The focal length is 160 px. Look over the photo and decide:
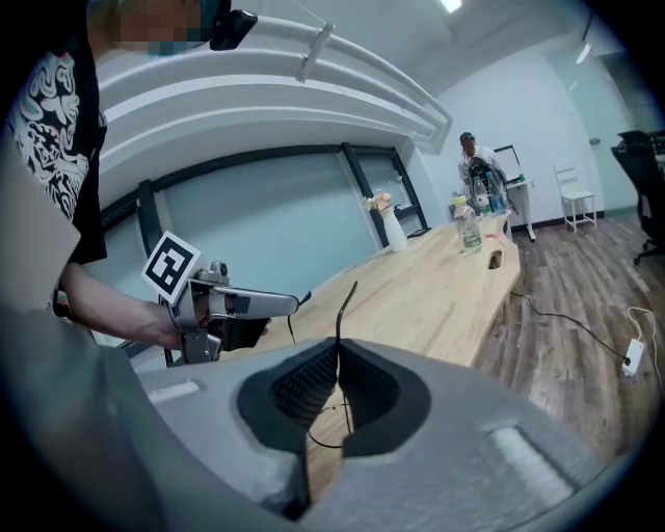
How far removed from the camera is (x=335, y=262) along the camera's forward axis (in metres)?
1.230

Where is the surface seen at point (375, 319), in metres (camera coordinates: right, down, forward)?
(0.096, 0.121, 0.324)

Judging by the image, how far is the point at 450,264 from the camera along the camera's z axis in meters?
0.396

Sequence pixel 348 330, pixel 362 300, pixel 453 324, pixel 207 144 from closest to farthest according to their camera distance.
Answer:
pixel 453 324 → pixel 348 330 → pixel 362 300 → pixel 207 144

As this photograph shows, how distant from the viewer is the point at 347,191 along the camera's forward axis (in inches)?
52.95

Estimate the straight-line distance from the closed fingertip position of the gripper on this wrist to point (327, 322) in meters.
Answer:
0.310

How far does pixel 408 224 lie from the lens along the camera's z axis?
1.732 m

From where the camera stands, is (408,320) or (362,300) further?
(362,300)

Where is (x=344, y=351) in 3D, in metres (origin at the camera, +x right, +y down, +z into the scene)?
(0.008, 0.056, 0.093)

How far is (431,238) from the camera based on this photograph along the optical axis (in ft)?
2.454

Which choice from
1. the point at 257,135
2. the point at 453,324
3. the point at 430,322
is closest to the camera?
the point at 453,324

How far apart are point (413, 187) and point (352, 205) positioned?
1.071 m

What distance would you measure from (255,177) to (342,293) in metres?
0.982

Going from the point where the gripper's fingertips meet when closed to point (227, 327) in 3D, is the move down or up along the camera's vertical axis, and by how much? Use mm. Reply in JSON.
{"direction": "down", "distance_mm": 28}

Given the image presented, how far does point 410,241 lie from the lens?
2.948 ft

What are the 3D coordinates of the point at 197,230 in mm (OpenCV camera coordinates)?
(-802, -202, 776)

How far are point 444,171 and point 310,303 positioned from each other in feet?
9.295

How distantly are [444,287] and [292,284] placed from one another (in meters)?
0.908

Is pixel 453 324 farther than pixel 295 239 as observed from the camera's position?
No

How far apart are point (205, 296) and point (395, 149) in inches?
93.65

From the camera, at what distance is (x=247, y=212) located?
924mm

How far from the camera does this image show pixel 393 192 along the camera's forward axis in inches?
65.53

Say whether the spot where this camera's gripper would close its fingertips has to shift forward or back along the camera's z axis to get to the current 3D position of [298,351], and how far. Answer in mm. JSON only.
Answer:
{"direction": "back", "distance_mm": 26}

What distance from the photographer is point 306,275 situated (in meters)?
1.104

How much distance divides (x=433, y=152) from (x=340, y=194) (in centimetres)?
196.8

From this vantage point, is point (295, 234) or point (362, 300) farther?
point (295, 234)

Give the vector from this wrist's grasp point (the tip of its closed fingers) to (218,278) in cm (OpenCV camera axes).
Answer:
(-13.9, -3.3, 7.3)
